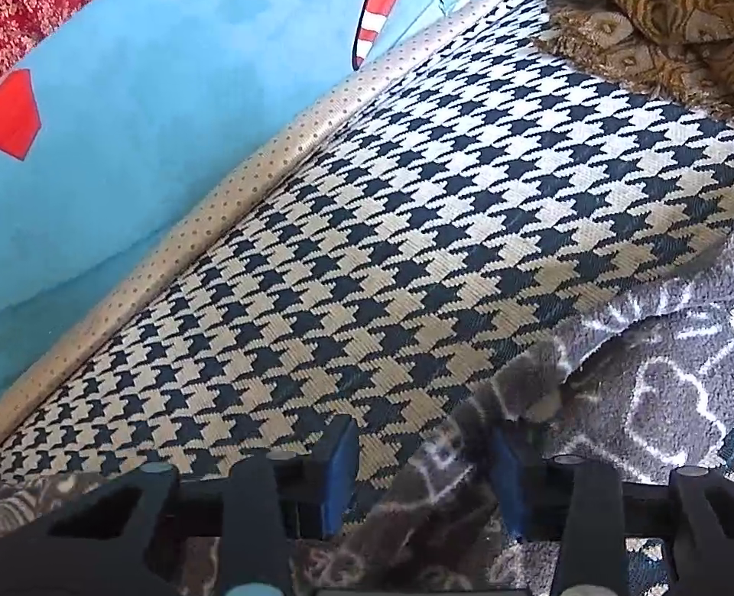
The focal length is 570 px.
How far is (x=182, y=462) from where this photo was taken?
0.242 metres

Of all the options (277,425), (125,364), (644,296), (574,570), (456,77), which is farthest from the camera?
(456,77)

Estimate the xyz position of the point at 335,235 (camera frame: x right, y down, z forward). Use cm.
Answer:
(-1.7, -3.2, 29.3)

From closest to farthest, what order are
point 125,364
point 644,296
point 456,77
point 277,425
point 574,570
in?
point 574,570, point 644,296, point 277,425, point 125,364, point 456,77

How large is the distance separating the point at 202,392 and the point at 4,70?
1.103m

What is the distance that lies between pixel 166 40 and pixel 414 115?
0.178 m

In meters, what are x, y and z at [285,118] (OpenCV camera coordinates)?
(-0.058, -0.125, 0.384)

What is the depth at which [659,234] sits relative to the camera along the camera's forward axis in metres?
0.203

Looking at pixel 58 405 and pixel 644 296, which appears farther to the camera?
pixel 58 405

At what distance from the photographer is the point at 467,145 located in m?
0.293

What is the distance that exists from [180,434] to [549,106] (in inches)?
9.88

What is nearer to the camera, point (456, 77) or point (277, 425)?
point (277, 425)

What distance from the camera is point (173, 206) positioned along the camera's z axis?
0.368m

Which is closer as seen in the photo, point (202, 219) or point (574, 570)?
point (574, 570)

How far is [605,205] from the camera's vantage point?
0.739 feet

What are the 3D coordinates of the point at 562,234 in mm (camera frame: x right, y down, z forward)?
(81, -27, 227)

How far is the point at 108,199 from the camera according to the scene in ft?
1.151

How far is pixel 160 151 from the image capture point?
357mm

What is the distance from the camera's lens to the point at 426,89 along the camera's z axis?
1.172 ft

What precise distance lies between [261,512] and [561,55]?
312 mm

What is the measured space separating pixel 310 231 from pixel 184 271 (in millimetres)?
98

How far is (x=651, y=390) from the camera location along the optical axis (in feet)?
0.479

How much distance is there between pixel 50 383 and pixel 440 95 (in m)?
0.312
